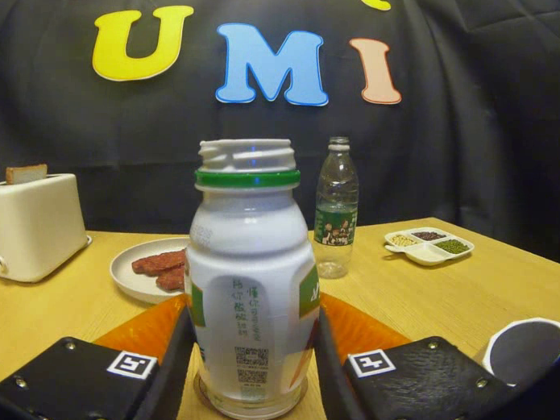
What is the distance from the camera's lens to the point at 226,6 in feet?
1.84

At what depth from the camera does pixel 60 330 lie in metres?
0.16

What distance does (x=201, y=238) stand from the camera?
8.9 cm

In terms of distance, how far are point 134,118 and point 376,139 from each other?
693mm

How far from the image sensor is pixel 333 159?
0.36 meters

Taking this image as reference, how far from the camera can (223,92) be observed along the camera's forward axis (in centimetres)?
62.9

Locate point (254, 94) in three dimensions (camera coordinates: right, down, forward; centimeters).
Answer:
(-6.5, -35.4, 64.6)

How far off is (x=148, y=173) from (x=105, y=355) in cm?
64.7

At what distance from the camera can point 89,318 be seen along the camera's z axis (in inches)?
7.73

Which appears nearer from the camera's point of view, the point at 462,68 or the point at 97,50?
the point at 97,50

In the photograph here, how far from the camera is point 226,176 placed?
0.272 ft

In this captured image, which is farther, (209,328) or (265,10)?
(265,10)

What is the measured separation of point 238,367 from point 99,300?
232 millimetres

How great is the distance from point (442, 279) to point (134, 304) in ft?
1.33

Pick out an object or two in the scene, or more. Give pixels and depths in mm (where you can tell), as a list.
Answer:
- white plate (136, 281): 267 mm
- white-rimmed cup (527, 351)
- uncapped white bottle (251, 284): 85 mm
- cream toaster (28, 228)
- divided snack dish (429, 246): 437 mm
- clear water bottle (336, 212)

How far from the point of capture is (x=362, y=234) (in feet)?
1.91

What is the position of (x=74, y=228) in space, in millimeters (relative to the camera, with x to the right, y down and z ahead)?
(-306, 40, 311)

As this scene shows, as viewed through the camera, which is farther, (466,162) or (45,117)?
(466,162)
